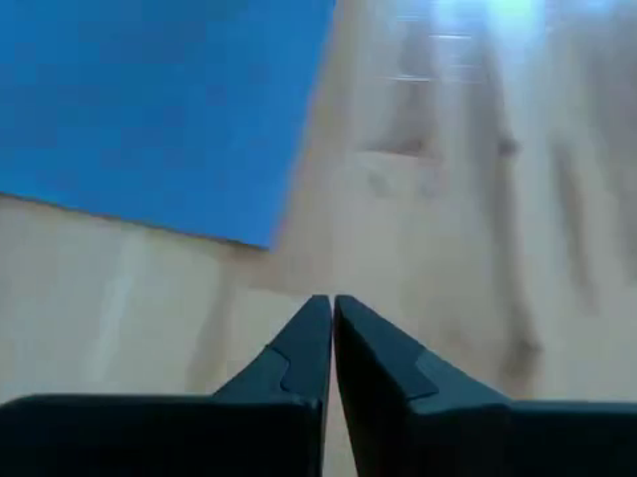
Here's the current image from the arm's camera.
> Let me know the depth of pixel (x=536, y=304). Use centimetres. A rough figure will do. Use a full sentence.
The range from the camera to pixel (x=536, y=304) is 18 cm.
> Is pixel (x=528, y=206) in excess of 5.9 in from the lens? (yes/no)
yes
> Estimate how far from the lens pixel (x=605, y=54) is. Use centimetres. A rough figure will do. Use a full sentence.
The distance from the camera to pixel (x=605, y=54) is 25 cm.
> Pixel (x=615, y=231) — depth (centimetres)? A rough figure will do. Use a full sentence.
Pixel (x=615, y=231) lies at roughly 20 cm from the camera.
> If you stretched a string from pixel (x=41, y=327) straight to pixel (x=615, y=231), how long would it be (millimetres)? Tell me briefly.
Straight-line distance, pixel (x=41, y=327) to pixel (x=615, y=231): 255 mm.
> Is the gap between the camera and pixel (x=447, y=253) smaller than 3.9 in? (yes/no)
no
